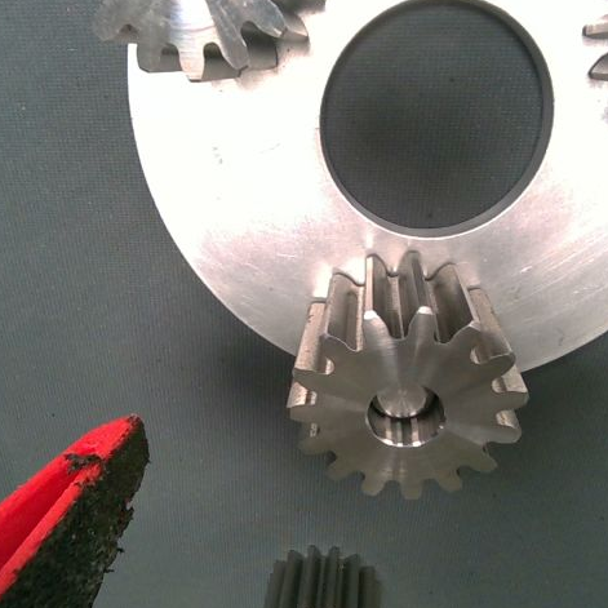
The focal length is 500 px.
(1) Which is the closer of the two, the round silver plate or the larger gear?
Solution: The larger gear
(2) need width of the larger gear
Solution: 2 inches
